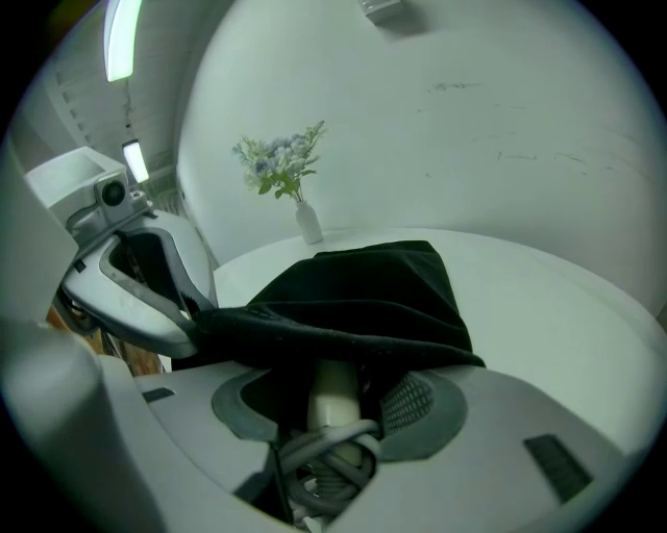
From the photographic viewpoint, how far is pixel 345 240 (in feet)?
1.389

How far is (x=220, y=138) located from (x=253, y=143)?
29.86 inches

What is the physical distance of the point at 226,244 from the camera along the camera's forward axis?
44.16 inches

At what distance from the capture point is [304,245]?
494 mm

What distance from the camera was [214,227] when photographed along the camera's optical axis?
1174 millimetres

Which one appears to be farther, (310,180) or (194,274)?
(310,180)

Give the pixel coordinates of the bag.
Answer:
[365,281]

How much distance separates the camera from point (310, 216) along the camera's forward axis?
0.450 m

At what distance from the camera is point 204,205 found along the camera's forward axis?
1183 millimetres

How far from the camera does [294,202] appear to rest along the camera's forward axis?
57.5 cm

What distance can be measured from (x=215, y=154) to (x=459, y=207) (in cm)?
133.6

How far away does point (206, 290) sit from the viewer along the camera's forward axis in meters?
0.066

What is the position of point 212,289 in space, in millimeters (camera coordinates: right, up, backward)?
(-64, -11, -69)

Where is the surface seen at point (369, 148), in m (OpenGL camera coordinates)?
(0.086, 0.305, -0.339)

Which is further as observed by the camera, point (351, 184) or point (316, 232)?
point (316, 232)

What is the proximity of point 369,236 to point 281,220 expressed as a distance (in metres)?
0.445

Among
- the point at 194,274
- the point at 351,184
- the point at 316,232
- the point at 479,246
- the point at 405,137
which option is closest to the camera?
the point at 194,274

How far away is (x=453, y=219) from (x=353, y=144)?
0.317 m
